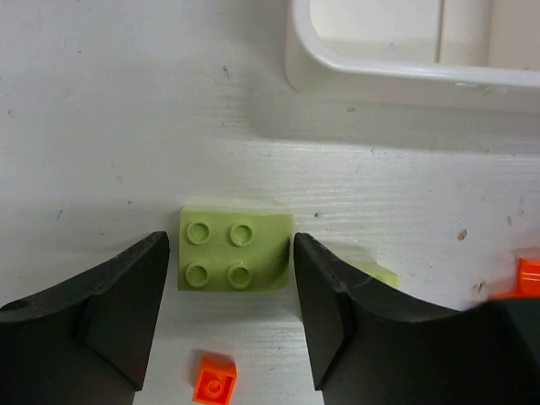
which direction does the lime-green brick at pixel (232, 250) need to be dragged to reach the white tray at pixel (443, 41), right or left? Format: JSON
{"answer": "right"}

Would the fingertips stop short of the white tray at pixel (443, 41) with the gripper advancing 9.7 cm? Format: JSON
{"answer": false}

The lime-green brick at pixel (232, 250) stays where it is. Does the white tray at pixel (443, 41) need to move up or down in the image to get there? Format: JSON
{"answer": "down"}

